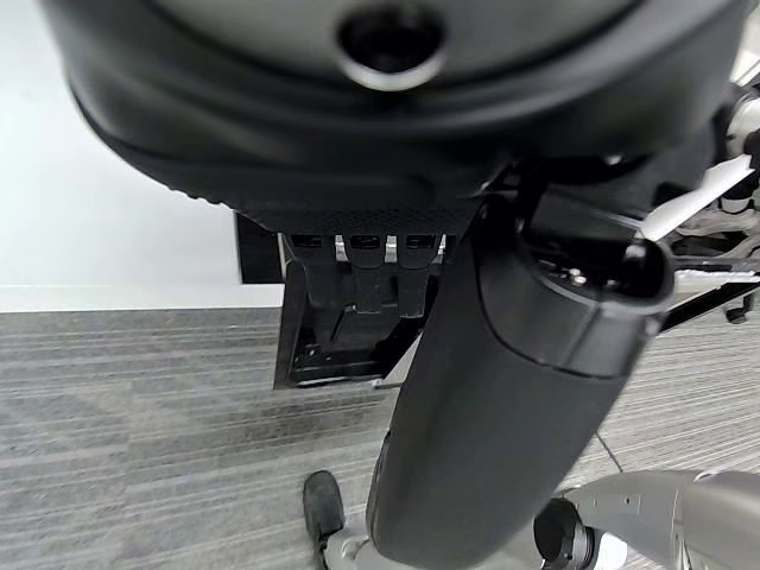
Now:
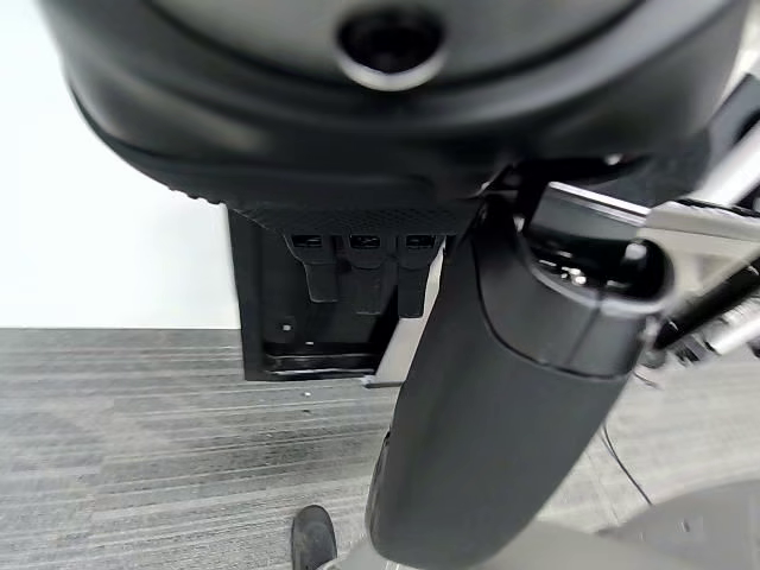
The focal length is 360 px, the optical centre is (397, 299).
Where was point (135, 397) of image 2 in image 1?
[151, 379]
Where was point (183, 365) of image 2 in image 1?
[193, 346]
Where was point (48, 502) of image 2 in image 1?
[82, 478]
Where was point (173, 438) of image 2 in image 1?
[191, 416]
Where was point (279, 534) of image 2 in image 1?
[293, 496]
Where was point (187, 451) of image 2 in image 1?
[205, 427]
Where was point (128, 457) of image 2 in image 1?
[152, 435]
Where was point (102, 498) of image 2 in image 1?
[132, 471]
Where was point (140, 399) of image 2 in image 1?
[156, 381]
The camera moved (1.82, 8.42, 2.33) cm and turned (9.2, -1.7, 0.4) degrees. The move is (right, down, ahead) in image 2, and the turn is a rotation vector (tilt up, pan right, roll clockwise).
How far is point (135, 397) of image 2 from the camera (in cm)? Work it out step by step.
Match in image 1: (151, 379)
Lens distortion: small
With the camera's turn undone = (151, 379) rotated by (-9.2, 1.7, -0.4) degrees = (155, 442)
Parallax in y = 442 − 397 = 45 px
Pixels from centre = 442 − 299 = 143 px
Depth = (focal length × move down − pixels from centre × move ahead) / parallax = (360 × 8.42 − 143 × 2.33) / 45 = (3031.2 − 333.19) / 45 = 2698.01 / 45 = 60.0 cm
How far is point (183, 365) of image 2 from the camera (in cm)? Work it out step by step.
Match in image 1: (193, 346)
Lens distortion: small
With the camera's turn undone = (193, 346) rotated by (-9.2, 1.7, -0.4) degrees = (201, 407)
Parallax in y = 407 − 365 = 42 px
Pixels from centre = 407 − 299 = 108 px
Depth = (focal length × move down − pixels from centre × move ahead) / parallax = (360 × 8.42 − 108 × 2.33) / 42 = (3031.2 − 251.64) / 42 = 2779.56 / 42 = 66.2 cm
